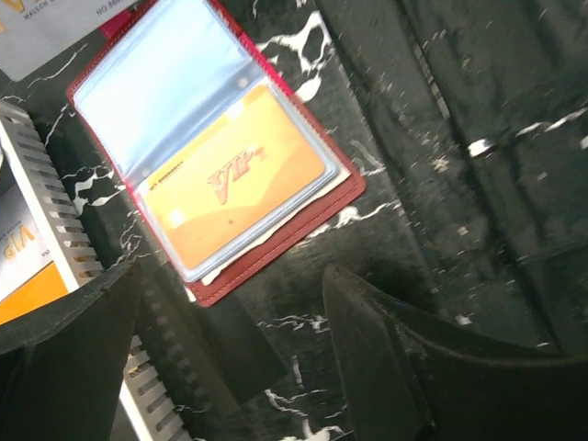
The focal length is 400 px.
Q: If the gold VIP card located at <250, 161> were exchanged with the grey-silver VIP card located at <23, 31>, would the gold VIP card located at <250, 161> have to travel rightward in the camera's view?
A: no
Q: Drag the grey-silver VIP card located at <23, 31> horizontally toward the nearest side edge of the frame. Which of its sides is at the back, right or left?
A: right
